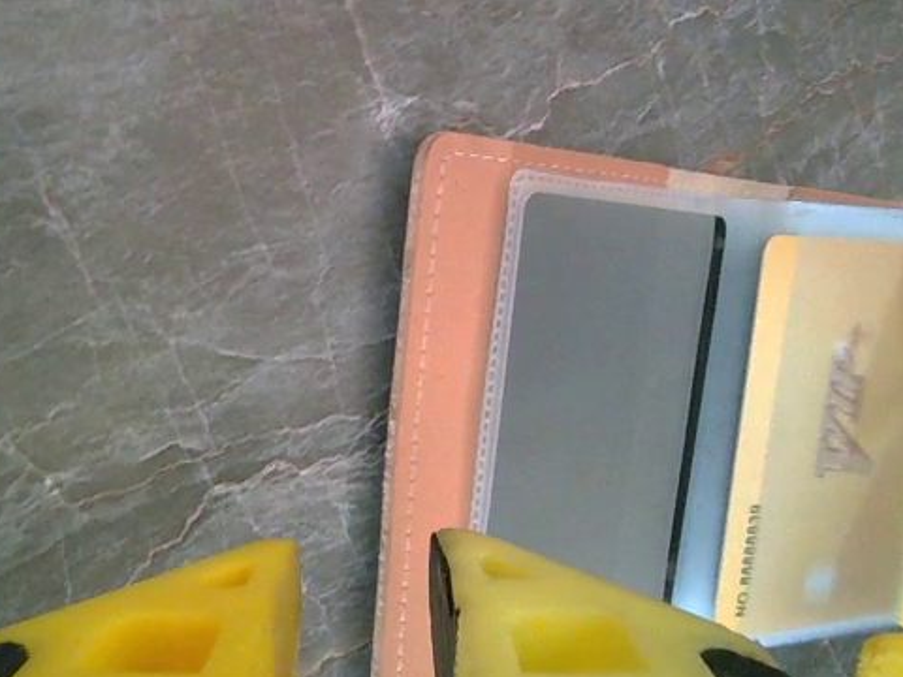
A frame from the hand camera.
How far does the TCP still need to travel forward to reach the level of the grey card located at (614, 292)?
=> 5.0 cm
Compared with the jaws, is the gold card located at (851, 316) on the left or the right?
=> right
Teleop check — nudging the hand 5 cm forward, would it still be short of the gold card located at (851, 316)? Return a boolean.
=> true
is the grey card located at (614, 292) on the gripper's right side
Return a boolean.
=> true
